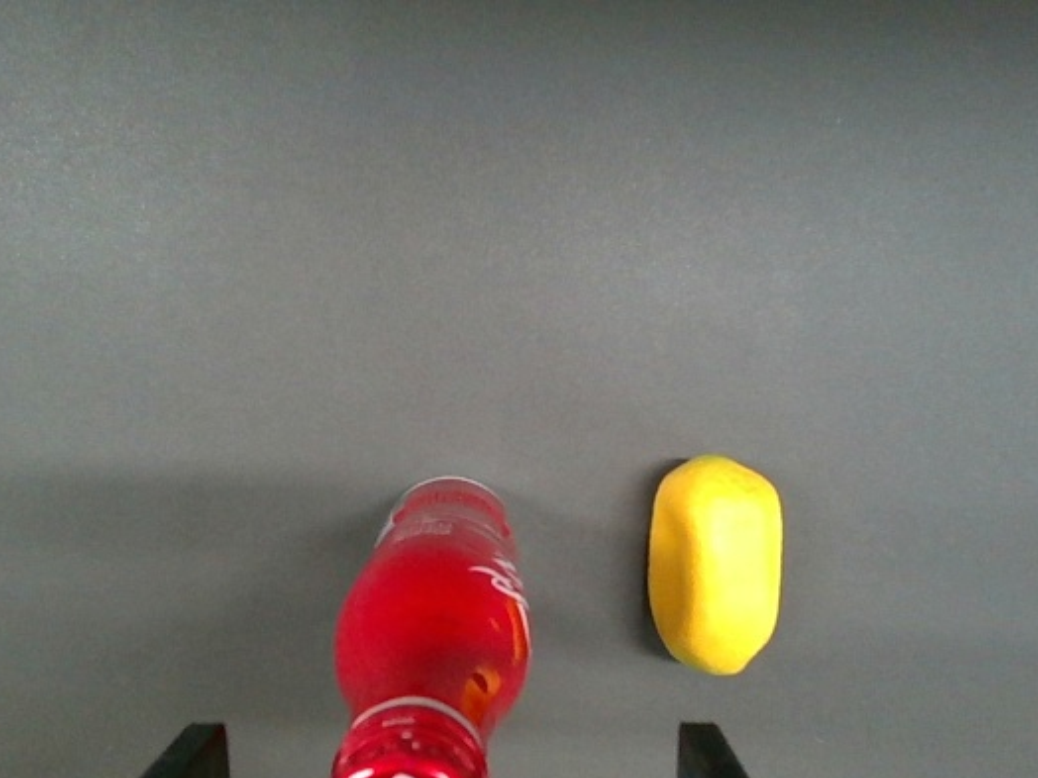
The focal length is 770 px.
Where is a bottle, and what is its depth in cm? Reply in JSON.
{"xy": [432, 644], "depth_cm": 16.2}
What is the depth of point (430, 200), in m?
0.282
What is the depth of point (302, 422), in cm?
29.5
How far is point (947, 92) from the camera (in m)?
0.280
